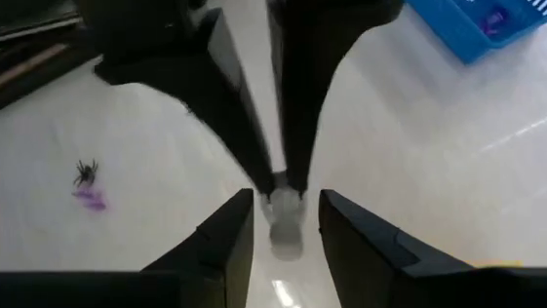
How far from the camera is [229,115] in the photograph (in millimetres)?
99

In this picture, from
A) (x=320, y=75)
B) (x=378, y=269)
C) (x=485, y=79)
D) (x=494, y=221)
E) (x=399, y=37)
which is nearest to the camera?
(x=378, y=269)

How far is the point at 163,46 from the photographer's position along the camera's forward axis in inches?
3.02

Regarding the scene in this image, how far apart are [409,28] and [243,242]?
1.136ft

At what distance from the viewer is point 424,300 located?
0.053 meters

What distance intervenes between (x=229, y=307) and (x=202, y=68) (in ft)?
0.190

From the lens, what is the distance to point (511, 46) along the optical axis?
323mm

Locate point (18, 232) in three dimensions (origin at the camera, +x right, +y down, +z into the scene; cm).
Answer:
(-28.7, 8.8, 34.2)

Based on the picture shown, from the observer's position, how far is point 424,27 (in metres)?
0.342

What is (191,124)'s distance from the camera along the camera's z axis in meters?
0.348

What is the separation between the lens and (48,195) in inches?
13.77

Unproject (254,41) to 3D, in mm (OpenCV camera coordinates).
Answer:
(-22, -130, 366)

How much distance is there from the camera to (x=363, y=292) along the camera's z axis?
7.5 centimetres

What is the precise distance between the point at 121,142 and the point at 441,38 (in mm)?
364

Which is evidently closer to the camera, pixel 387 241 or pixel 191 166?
pixel 387 241

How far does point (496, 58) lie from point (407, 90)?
0.093 meters

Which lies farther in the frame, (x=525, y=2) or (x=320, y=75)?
(x=525, y=2)

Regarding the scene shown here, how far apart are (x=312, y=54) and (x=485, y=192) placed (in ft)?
0.916

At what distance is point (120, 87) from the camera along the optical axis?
0.374 metres

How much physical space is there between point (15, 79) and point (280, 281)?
1.305 ft

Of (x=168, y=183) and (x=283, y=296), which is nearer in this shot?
(x=283, y=296)

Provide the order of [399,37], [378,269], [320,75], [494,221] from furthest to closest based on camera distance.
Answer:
1. [399,37]
2. [494,221]
3. [320,75]
4. [378,269]

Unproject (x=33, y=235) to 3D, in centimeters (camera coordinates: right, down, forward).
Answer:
(-26.6, 9.0, 33.9)
